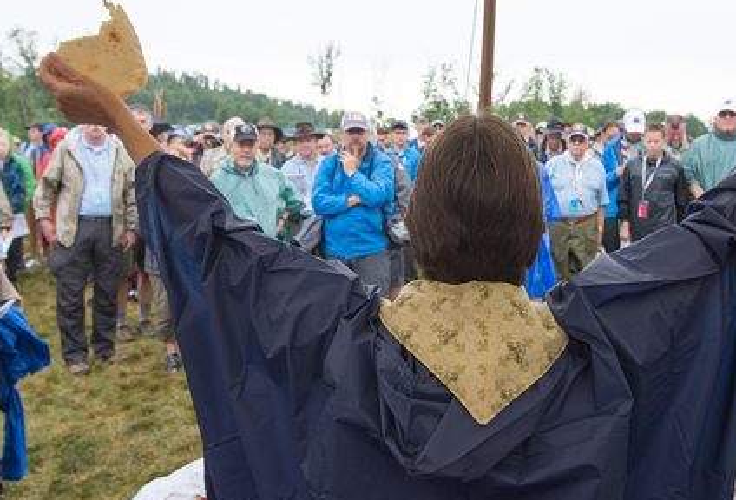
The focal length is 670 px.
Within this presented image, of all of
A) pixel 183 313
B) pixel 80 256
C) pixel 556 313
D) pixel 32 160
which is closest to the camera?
pixel 556 313

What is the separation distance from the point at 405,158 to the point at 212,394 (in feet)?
26.0

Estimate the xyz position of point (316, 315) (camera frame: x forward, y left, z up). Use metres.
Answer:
(1.18, 0.09, -0.11)

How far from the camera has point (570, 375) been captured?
1.07 meters

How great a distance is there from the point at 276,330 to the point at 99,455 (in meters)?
3.52

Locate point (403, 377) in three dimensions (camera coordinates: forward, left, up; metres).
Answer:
(1.07, -0.06, -0.20)

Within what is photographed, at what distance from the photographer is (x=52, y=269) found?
214 inches

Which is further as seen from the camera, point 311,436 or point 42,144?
point 42,144

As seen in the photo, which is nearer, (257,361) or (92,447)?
(257,361)

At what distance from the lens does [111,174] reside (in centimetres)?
549

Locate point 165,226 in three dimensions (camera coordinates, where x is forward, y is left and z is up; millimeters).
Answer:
(1402, 407, 49)

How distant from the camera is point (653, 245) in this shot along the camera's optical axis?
3.83 ft

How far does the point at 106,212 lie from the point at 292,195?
1436 millimetres

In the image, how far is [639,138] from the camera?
8017mm

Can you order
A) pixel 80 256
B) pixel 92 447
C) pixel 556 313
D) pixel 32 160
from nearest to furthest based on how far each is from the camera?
1. pixel 556 313
2. pixel 92 447
3. pixel 80 256
4. pixel 32 160

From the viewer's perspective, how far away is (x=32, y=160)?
1087cm

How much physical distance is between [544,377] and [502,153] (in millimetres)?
387

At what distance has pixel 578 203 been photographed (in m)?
6.59

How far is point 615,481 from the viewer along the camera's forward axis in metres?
1.06

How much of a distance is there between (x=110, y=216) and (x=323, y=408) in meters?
4.77

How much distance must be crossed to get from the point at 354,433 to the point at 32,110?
39346 mm

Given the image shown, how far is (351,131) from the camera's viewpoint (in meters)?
5.34

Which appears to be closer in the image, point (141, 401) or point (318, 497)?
point (318, 497)
